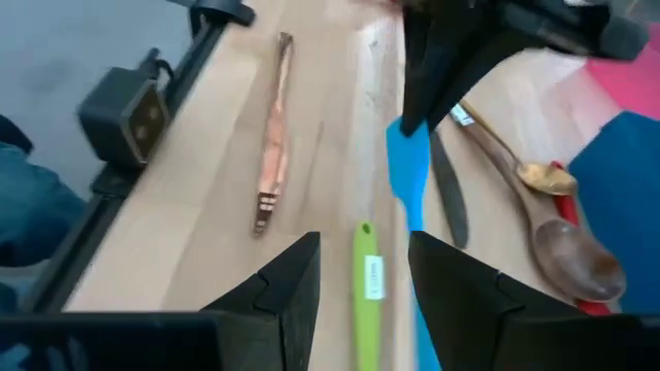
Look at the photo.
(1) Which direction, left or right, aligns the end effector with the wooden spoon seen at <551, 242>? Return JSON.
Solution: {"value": "right"}
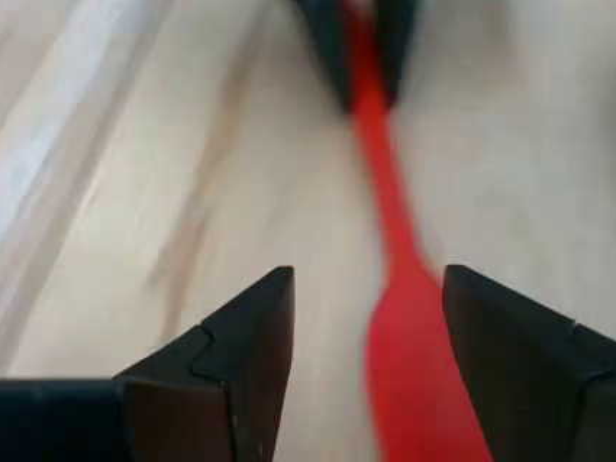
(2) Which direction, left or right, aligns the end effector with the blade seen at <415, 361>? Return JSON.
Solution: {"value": "right"}
